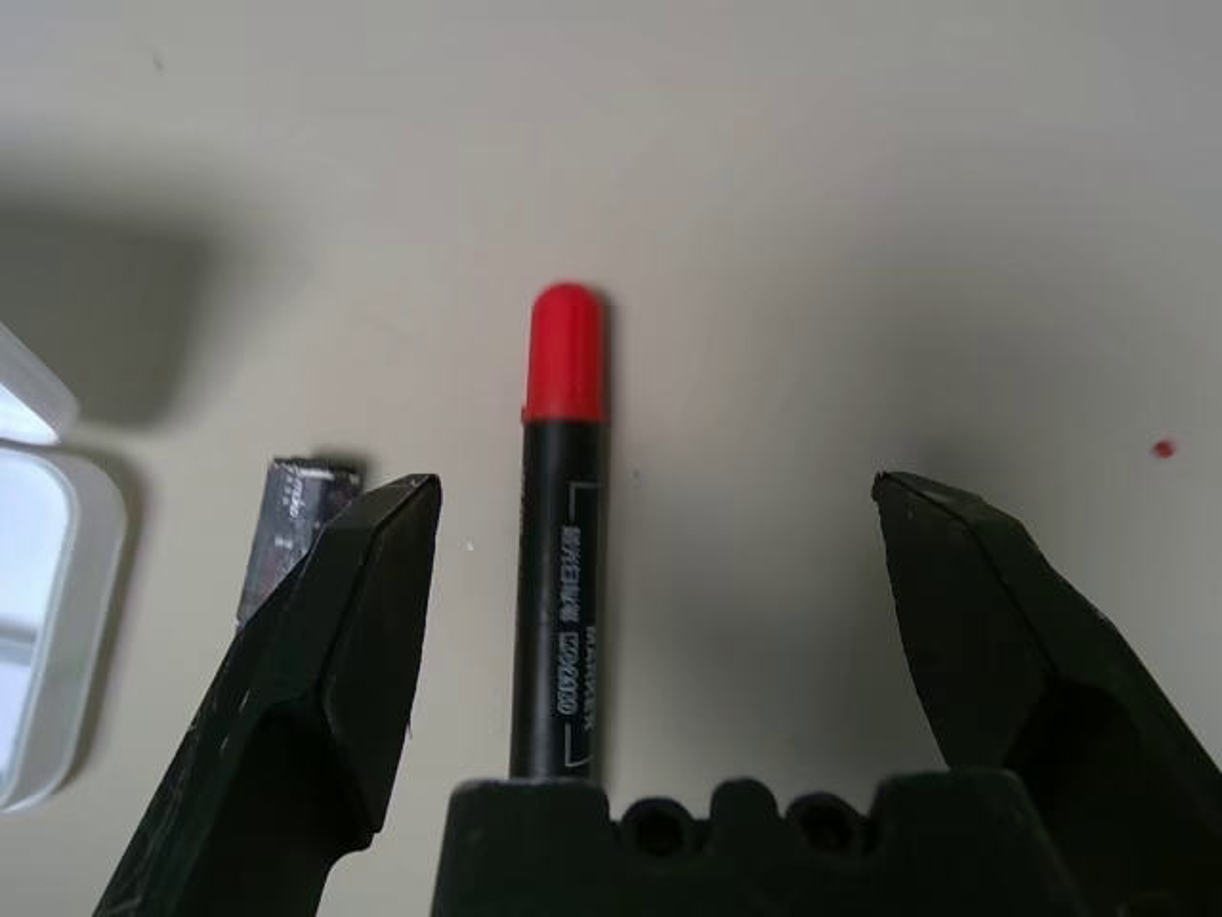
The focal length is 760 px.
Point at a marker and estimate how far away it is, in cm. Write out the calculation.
Location: (562, 415)
Opposite edges: (520, 529), (598, 532)
Size in the image = sqrt((598 - 520)^2 + (532 - 529)^2) = 78 px
True size ≈ 1.7 cm
Distance from the camera = focal length * true size / size in the image = 760 * 1.7 / 78 = 16.6 cm
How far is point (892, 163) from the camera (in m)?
0.179
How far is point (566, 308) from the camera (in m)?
0.170
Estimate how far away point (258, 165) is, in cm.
19.1
